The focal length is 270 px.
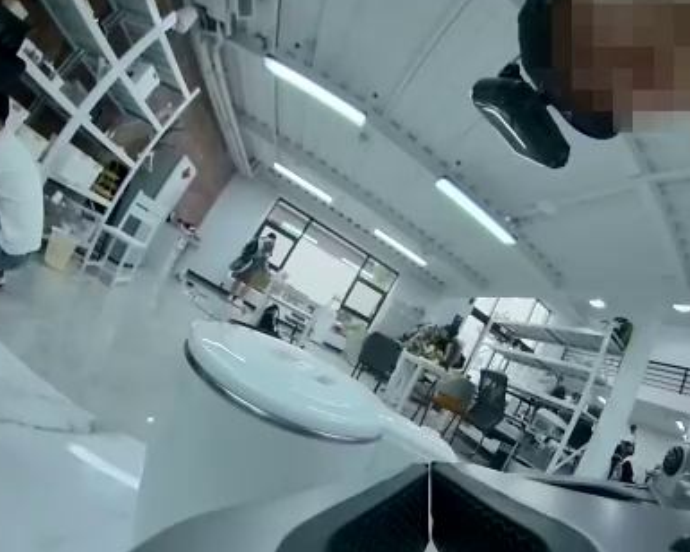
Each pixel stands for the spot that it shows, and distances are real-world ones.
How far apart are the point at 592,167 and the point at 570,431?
248.1cm

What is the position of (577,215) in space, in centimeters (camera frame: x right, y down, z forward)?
(242.9, -78.1, 225.7)

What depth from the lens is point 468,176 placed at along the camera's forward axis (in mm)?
2985

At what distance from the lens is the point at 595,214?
205.2 centimetres

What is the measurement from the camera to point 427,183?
3654 millimetres

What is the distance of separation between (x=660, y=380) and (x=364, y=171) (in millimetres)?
9179

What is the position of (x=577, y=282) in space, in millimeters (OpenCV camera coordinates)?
(3413, -40, 3104)

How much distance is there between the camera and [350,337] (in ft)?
18.501

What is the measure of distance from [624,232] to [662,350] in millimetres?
6305

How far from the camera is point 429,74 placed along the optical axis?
7.135ft

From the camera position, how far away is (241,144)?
4.997 metres

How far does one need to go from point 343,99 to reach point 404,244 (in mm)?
3222

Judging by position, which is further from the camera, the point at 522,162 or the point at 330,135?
the point at 330,135

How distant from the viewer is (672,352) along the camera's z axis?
3545mm

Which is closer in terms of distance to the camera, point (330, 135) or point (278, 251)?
point (330, 135)

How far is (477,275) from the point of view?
506.5 centimetres

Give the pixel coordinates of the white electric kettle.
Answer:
(273,391)

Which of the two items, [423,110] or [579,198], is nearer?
[579,198]
